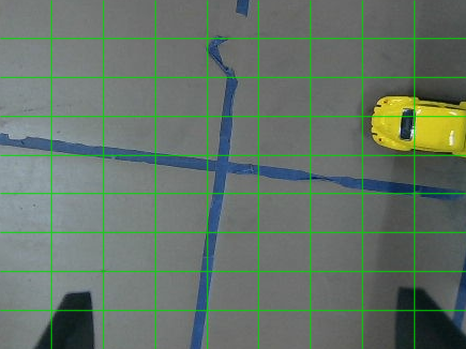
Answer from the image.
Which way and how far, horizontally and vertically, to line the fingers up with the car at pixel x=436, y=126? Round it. right 0.18 meters and up 0.03 meters
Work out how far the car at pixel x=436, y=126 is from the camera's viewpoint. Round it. 0.40 meters
